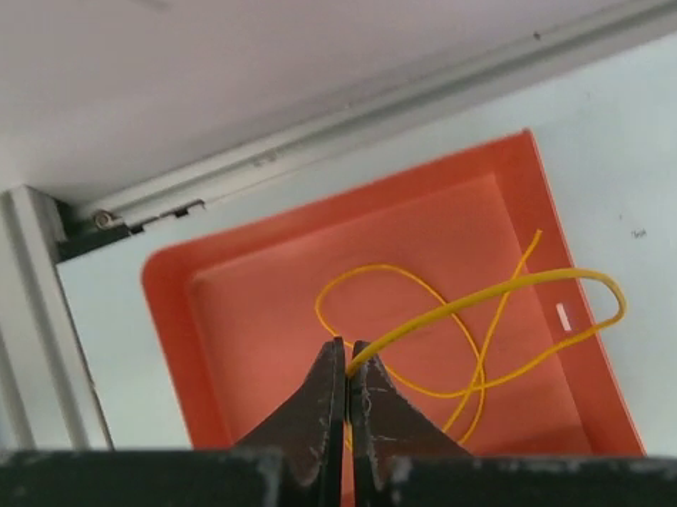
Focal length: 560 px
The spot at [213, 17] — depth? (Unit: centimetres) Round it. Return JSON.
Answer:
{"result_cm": 25}
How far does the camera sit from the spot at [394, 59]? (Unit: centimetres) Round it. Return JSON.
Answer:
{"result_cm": 34}
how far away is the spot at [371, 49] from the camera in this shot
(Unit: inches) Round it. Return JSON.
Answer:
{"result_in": 13}
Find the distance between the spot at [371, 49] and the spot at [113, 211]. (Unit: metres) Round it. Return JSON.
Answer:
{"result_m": 0.20}
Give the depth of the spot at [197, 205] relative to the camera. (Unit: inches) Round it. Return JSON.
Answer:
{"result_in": 14}
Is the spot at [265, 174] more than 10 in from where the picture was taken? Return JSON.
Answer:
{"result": true}
